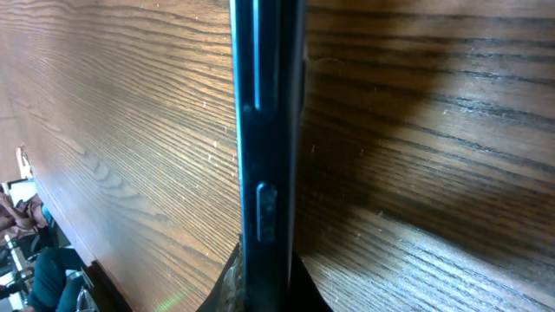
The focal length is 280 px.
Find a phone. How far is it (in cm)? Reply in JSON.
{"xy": [266, 20], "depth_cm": 4.5}
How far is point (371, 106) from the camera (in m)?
0.10
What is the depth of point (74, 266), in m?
1.68
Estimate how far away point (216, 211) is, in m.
0.17
